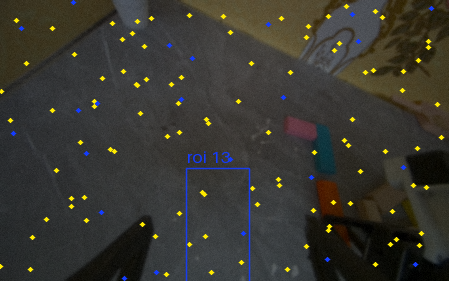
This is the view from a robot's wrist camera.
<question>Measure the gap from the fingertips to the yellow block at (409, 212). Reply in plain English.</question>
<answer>Around 38.3 cm to the yellow block at (409, 212).</answer>
